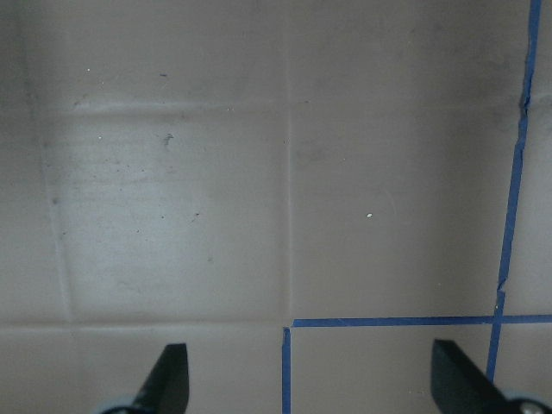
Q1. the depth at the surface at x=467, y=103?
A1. 39 cm, roughly.

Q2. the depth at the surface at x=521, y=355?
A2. 44 cm, roughly.

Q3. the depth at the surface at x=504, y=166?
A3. 40 cm, roughly.

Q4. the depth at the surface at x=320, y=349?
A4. 44 cm, roughly.

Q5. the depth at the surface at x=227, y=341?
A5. 44 cm, roughly.

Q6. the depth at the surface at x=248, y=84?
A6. 38 cm, roughly.

